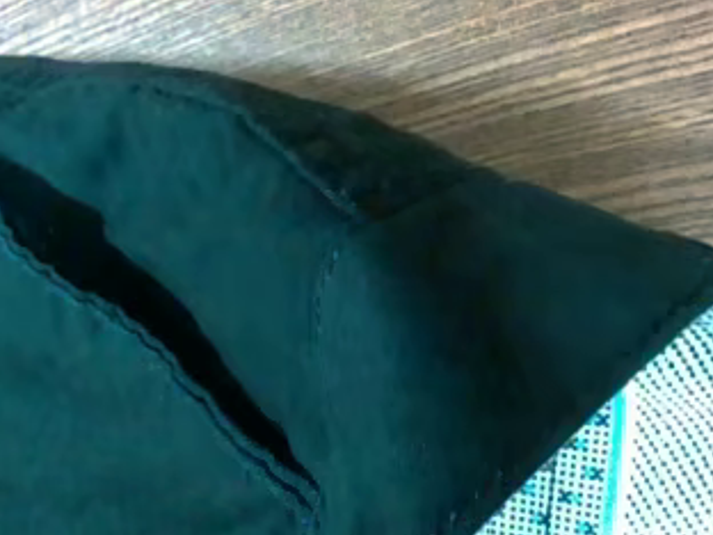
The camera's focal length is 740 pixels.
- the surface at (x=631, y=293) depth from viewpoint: 10 cm.
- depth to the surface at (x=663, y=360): 12 cm.
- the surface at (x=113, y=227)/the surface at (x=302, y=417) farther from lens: The surface at (x=113, y=227).
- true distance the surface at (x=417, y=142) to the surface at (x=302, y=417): 6 cm.
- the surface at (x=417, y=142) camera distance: 14 cm.
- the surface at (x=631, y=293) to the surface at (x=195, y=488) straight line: 11 cm.
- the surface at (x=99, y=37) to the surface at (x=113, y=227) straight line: 5 cm.
